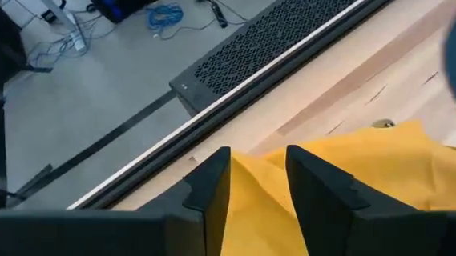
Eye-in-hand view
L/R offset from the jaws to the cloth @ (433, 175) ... Right 7.1 inches
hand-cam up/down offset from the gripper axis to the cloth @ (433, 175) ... Down 3.4 inches
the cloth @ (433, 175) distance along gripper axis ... 4.6 inches
